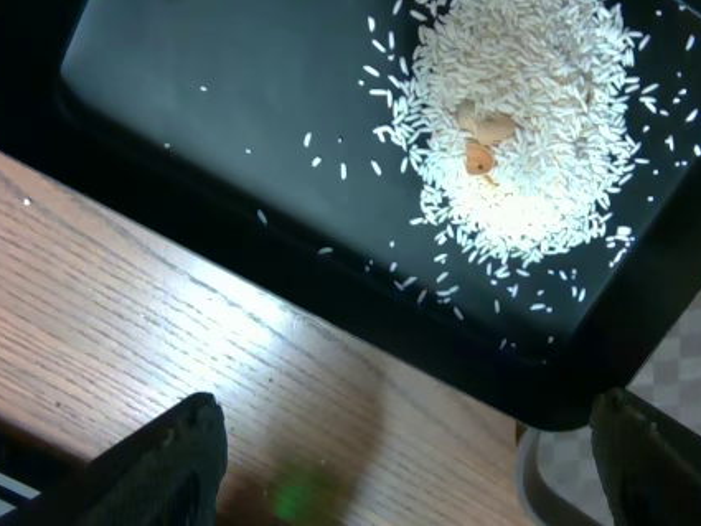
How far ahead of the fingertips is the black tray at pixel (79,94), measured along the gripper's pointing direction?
14.6 cm
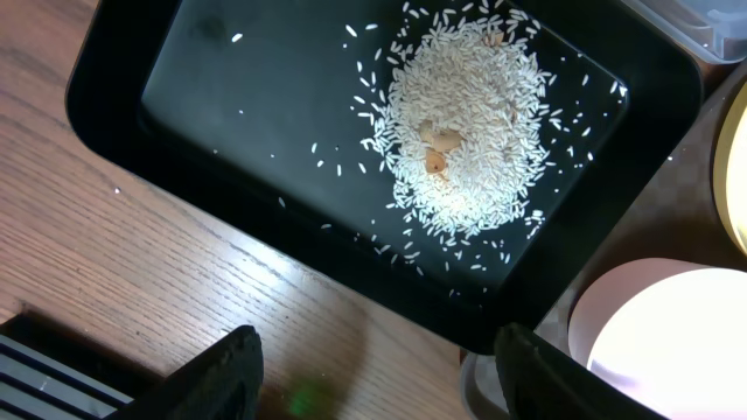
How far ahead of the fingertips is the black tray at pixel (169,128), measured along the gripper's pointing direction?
14.7 cm
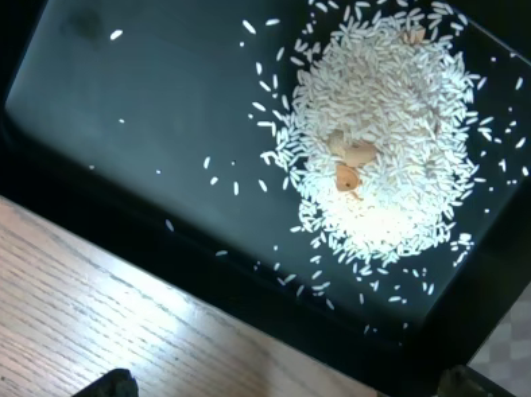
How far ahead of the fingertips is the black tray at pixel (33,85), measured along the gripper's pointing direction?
15.0 cm
